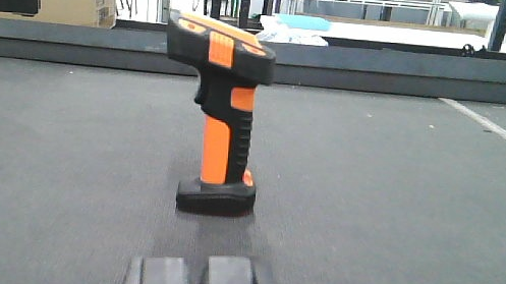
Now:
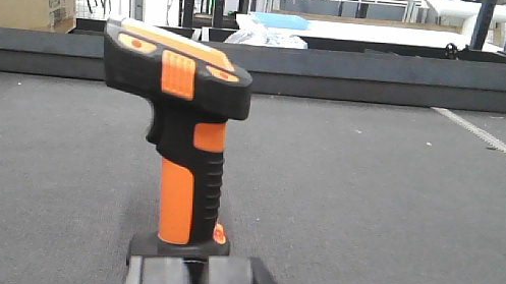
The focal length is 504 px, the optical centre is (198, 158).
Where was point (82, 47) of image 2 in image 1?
[125, 41]
